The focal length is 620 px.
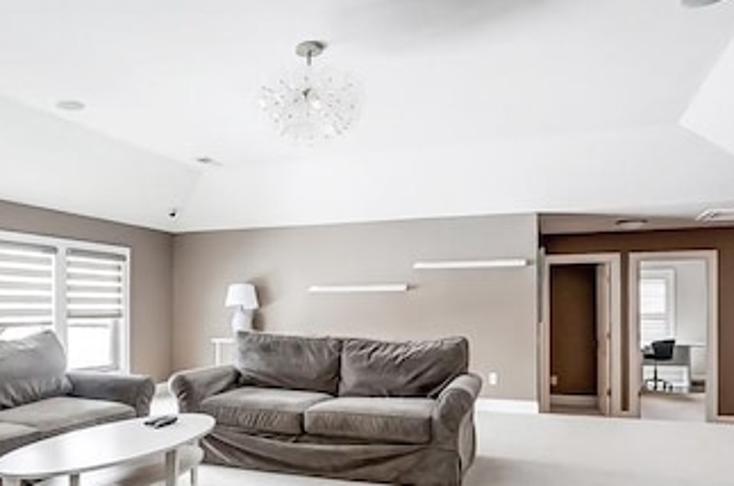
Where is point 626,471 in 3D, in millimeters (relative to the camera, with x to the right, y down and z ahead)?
(1659, 1507, 4164)

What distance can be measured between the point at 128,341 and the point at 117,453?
451 cm

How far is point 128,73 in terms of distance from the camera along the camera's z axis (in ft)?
12.6

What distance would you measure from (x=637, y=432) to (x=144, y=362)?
5157mm

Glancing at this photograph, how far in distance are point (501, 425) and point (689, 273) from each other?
252 inches

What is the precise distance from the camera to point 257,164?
6.44m

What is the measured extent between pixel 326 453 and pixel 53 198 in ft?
12.2

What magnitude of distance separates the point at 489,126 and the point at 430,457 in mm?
2797

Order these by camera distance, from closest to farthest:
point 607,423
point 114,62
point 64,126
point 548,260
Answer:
point 114,62 → point 64,126 → point 607,423 → point 548,260

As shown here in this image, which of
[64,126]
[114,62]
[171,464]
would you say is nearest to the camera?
[171,464]

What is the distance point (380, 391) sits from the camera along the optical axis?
4.35 metres

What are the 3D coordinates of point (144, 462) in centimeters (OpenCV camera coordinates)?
(-109, 107, 283)

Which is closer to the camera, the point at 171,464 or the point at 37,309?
the point at 171,464

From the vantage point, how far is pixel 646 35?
3629mm

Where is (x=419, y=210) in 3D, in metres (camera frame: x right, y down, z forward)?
(0.50, -0.32, 6.74)

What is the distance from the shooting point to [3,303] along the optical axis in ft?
17.1

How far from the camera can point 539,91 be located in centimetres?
449

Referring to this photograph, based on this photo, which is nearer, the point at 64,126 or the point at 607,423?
the point at 64,126

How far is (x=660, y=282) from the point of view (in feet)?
35.6

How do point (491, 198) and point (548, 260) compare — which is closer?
point (491, 198)

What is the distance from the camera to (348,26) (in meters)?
3.33

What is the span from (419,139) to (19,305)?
394 centimetres

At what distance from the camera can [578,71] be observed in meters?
4.13
